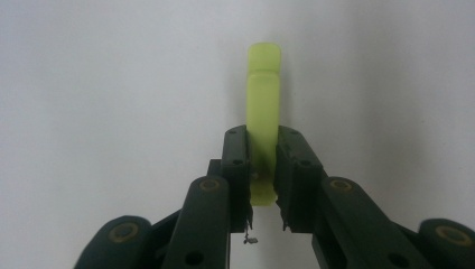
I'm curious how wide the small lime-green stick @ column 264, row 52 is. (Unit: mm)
About 11 millimeters
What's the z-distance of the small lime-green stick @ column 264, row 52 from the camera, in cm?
About 8.3 centimeters
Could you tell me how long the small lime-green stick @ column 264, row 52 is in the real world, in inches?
About 2.3 inches
